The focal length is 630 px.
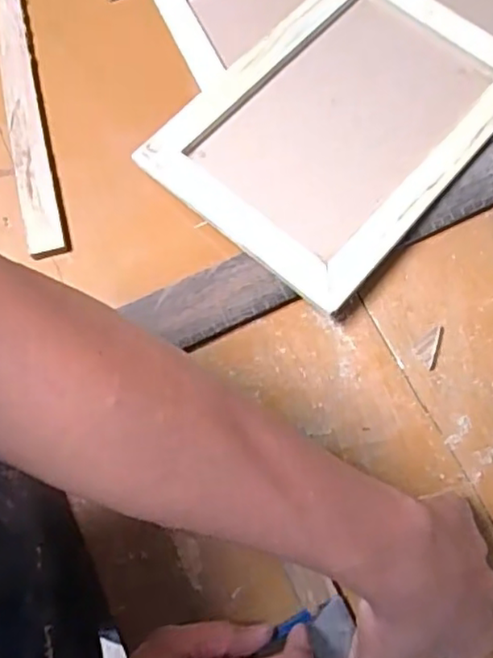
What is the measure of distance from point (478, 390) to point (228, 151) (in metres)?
0.27

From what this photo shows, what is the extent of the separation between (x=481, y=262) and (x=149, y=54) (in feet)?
1.16

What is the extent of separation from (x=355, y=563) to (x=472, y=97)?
1.295 feet

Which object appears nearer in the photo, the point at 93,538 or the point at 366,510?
the point at 366,510

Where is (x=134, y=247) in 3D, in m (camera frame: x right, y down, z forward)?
(-0.090, -0.068, 0.522)

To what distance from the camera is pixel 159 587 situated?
0.45 meters

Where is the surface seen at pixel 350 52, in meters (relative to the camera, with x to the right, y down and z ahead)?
(0.093, -0.249, 0.540)

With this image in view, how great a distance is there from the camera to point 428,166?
489mm

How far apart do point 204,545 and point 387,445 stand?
5.61 inches

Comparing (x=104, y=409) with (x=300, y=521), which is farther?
(x=300, y=521)

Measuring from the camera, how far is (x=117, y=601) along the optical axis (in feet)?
1.47

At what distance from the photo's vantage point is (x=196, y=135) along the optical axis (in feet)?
1.69

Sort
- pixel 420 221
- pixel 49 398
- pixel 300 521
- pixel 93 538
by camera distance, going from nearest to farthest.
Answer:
pixel 49 398 < pixel 300 521 < pixel 93 538 < pixel 420 221

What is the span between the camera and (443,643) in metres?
0.35

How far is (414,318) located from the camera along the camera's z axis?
48.5 cm

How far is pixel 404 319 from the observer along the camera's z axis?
48.5cm

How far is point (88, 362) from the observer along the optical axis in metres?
0.23

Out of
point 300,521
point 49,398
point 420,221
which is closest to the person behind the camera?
point 49,398

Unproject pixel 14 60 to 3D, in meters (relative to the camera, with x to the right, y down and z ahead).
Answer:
(-0.203, -0.236, 0.557)

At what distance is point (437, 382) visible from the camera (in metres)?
0.47

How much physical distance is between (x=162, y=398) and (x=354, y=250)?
0.26m

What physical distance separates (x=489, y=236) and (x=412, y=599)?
297 millimetres

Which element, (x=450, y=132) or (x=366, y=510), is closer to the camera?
(x=366, y=510)
